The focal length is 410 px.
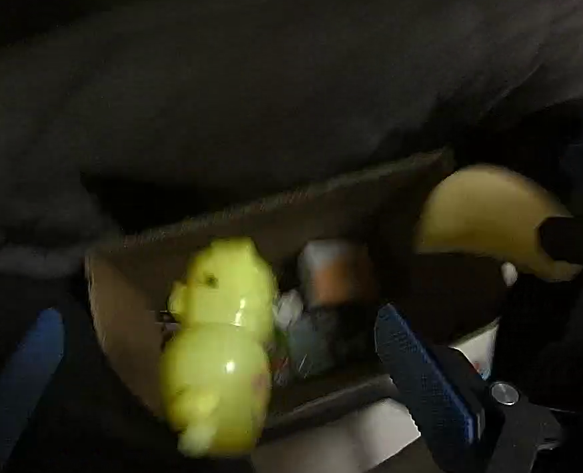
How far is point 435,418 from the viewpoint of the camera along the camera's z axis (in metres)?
0.083

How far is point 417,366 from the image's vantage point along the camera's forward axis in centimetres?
9.4

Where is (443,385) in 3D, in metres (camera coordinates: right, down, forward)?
(0.034, 0.033, 0.082)

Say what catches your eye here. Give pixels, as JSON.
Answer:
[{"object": "cardboard box", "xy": [280, 209]}]

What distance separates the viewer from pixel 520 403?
0.237 feet

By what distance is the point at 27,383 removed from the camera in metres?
0.083

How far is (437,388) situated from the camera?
8.4 cm

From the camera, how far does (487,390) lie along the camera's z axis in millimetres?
77

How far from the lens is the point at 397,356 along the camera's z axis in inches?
4.17

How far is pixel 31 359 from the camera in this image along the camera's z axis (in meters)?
0.088
